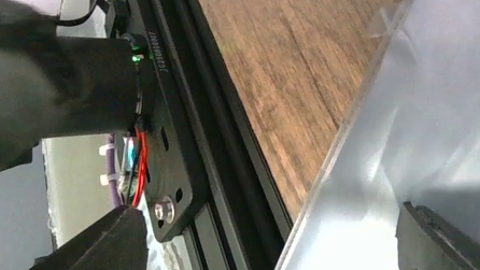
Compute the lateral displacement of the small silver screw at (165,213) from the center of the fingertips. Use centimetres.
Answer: Probably 5.9 cm to the left.
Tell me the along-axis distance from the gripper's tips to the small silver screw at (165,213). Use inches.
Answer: About 4.3 in along the axis.
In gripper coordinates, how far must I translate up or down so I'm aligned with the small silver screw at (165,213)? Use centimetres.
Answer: Move the gripper 9.8 cm down.
